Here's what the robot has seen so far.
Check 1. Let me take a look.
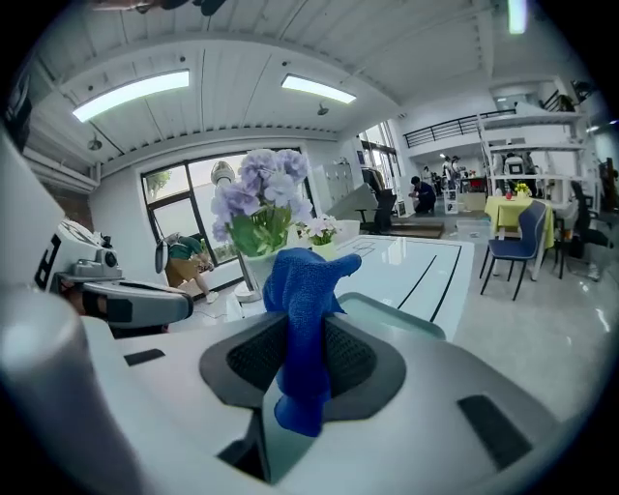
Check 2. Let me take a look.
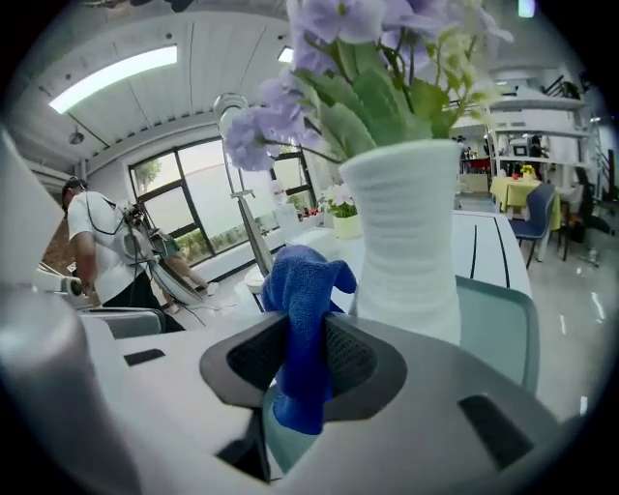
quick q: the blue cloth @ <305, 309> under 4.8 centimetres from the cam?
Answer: no
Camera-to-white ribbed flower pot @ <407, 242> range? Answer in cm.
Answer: I'd say 5 centimetres.
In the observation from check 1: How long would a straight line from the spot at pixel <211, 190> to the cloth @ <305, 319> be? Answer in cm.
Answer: 332 centimetres or so.
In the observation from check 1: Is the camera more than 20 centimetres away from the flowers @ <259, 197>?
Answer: no
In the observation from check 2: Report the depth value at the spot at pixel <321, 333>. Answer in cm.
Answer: Depth: 9 centimetres.
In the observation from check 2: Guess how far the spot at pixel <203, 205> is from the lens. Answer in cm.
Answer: About 235 centimetres.
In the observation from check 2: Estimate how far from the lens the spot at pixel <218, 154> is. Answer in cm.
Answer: Roughly 231 centimetres from the viewpoint.
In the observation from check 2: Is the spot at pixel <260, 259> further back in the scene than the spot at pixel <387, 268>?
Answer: yes
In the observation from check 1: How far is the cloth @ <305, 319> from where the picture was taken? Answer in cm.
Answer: It's roughly 9 centimetres from the lens.
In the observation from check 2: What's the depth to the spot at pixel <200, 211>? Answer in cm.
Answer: That's 233 centimetres.
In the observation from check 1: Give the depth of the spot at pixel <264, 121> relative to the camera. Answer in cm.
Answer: 231 centimetres.
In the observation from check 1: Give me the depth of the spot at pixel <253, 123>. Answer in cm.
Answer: Its depth is about 227 centimetres.
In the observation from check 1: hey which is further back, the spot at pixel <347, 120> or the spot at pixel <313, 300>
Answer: The spot at pixel <347, 120> is farther.
